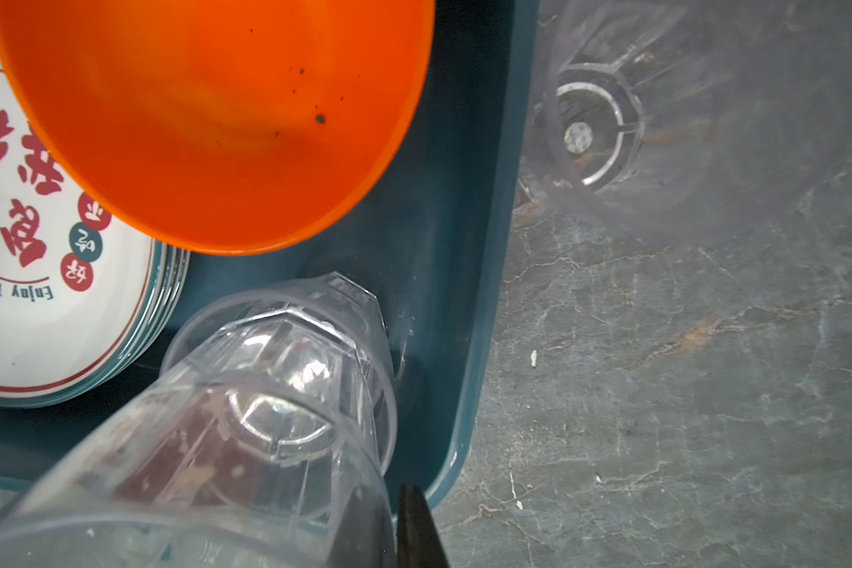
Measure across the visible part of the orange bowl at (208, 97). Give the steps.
True size ≈ 10.5 cm
Opposite edges: (23, 111), (415, 111)
Apparent size = 415 − 23 = 392 px
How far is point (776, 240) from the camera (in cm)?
18.8
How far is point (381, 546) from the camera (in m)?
0.079
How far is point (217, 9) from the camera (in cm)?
11.9
